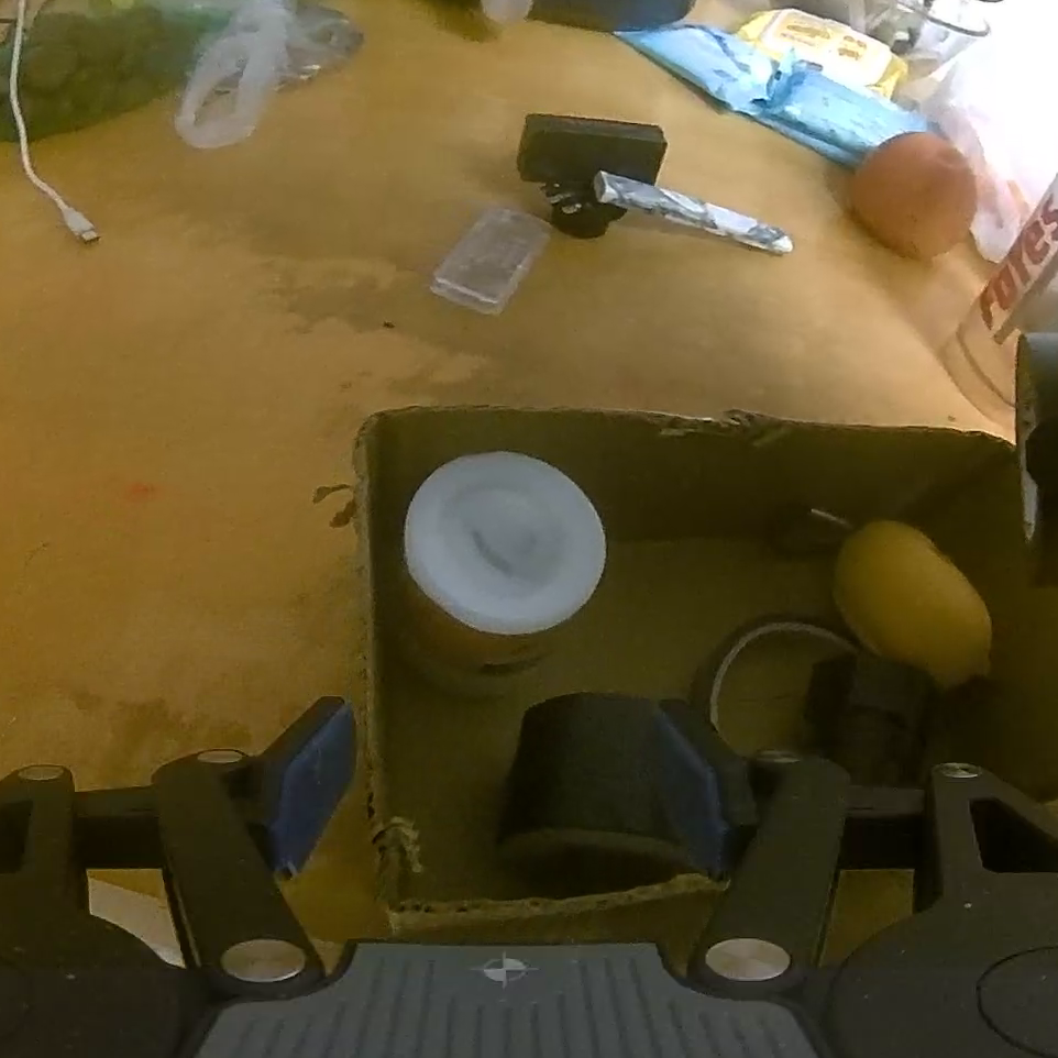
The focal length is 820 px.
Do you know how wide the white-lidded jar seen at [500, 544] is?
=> 54 mm
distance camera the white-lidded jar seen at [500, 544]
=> 219 mm
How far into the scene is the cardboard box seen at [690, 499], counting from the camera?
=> 278 mm
